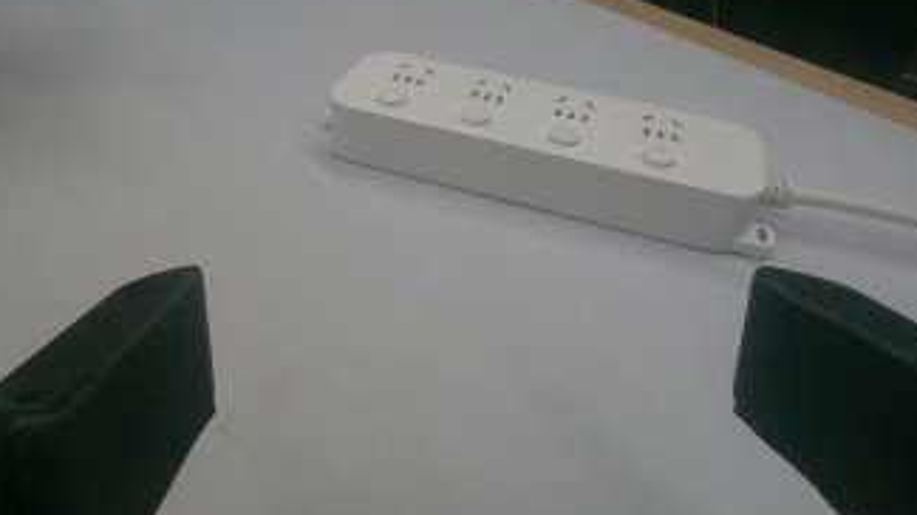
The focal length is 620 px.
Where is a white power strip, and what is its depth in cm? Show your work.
Position in the image: (652, 171)
Opposite edges: (332, 103), (761, 195)
Apparent span = sqrt((761 - 332)^2 + (195 - 103)^2) = 439 px
Actual span ≈ 19.1 cm
Distance = focal length * actual span / apparent span = 620 * 19.1 / 439 = 27.0 cm
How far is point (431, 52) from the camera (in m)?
0.414
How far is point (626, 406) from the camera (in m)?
0.210
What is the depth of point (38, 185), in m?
0.282
